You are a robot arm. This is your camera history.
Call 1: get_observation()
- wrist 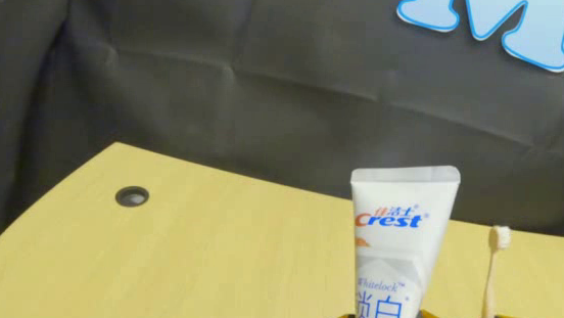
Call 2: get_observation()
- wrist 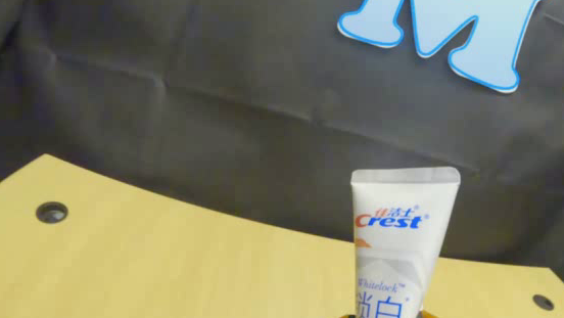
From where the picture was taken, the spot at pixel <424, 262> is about 95 millimeters away.
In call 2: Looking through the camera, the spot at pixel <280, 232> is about 587 millimeters away.
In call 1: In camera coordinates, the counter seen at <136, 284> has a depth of 368 millimeters.
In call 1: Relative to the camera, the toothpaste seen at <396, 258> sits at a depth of 97 millimeters.
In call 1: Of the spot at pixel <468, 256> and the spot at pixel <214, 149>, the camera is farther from the spot at pixel <214, 149>.
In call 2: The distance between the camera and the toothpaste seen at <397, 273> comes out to 97 millimeters.
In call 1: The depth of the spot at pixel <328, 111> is 699 millimeters.
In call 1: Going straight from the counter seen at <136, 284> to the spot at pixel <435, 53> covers 701 millimeters.
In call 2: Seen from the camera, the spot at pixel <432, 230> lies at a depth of 93 millimeters.
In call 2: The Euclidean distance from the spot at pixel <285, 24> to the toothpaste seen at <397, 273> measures 605 millimeters.
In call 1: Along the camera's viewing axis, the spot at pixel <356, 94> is 669 millimeters out.
